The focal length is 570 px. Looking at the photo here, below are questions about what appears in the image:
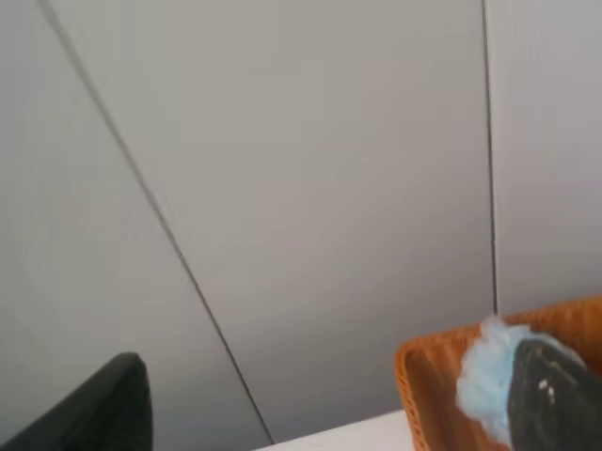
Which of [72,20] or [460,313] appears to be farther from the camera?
[460,313]

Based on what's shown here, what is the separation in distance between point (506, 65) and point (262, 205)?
10.49 inches

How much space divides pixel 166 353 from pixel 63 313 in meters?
0.135

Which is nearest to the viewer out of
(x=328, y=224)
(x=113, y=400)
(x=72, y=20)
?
(x=113, y=400)

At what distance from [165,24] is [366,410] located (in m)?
0.616

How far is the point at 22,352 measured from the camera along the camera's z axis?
0.686 meters

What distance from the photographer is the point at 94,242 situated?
0.595 m

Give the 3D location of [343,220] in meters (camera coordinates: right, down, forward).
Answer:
(0.041, -0.010, 0.617)

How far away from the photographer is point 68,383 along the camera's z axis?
0.731 m

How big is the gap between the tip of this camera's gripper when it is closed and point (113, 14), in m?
0.414

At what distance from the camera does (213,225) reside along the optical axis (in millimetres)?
600

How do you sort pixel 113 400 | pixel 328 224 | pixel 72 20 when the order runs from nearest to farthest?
1. pixel 113 400
2. pixel 72 20
3. pixel 328 224

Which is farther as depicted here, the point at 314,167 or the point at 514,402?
the point at 314,167

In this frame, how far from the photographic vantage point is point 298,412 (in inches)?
32.77

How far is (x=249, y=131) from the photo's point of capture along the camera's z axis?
1.746 ft

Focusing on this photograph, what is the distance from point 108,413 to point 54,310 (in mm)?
607

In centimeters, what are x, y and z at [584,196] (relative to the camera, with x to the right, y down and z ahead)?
(30.8, -3.6, 63.7)

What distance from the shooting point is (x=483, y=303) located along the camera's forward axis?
0.735 meters

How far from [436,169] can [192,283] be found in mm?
298

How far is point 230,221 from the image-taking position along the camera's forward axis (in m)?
0.599

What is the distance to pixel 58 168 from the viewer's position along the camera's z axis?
21.06 inches

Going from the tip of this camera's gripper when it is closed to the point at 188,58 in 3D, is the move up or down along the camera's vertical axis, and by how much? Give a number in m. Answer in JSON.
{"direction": "up", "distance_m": 0.173}

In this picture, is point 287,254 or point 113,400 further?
point 287,254

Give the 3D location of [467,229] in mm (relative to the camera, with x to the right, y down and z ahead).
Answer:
(182, 1, 649)

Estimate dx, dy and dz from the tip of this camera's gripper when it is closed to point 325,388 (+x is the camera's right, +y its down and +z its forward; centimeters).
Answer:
(2.4, 19.5, 68.3)

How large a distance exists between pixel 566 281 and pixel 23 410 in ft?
2.364

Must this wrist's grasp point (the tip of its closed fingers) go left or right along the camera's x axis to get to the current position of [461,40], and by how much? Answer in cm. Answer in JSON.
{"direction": "right", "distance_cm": 13.1}
